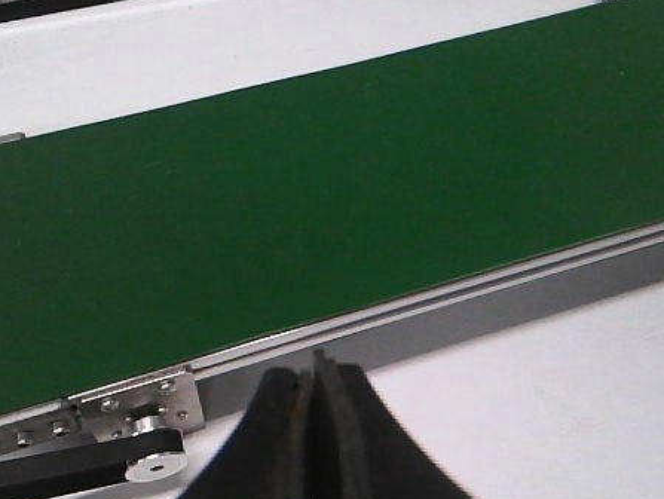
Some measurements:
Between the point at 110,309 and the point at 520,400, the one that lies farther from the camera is the point at 520,400.
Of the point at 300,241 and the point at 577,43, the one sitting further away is the point at 577,43.
